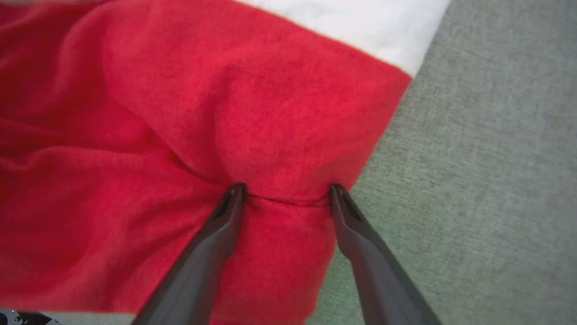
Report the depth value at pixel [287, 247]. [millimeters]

102 mm

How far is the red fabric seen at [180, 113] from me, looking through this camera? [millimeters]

96 mm

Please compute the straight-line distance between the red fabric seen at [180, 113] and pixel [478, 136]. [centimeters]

13.5 cm

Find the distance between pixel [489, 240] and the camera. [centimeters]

10.2 cm

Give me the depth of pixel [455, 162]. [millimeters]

100 mm

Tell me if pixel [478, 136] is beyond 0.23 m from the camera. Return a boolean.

False

